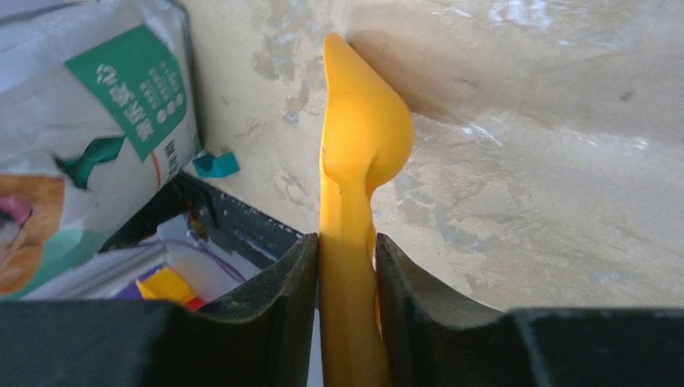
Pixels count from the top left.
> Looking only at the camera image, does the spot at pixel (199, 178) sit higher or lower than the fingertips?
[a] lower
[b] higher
b
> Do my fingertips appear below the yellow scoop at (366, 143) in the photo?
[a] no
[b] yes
b
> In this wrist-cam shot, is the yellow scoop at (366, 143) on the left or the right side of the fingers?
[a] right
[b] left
a
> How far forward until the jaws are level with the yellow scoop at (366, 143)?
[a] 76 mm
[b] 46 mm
b
